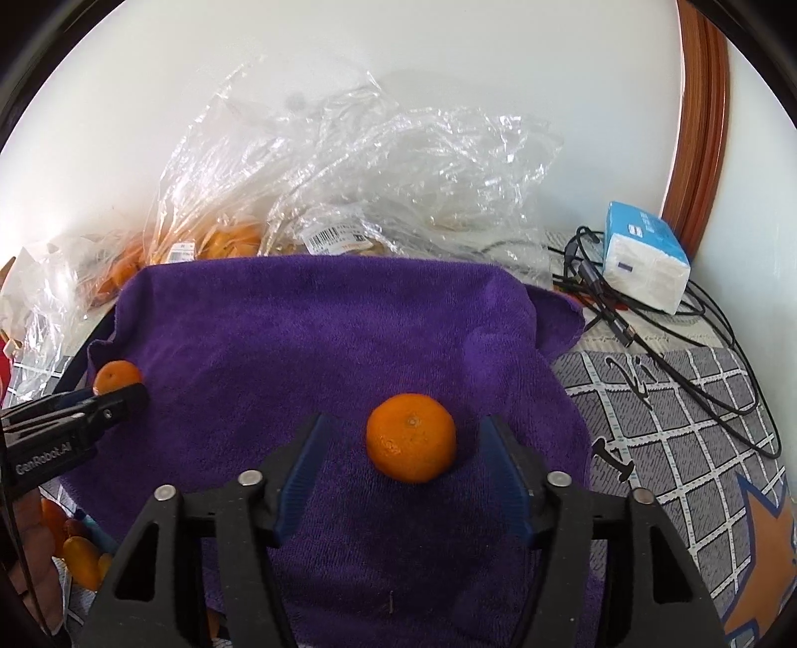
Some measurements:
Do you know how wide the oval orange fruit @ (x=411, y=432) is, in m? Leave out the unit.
0.037
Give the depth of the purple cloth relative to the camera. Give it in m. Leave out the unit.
0.188
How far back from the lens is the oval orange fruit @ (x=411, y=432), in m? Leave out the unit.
0.119
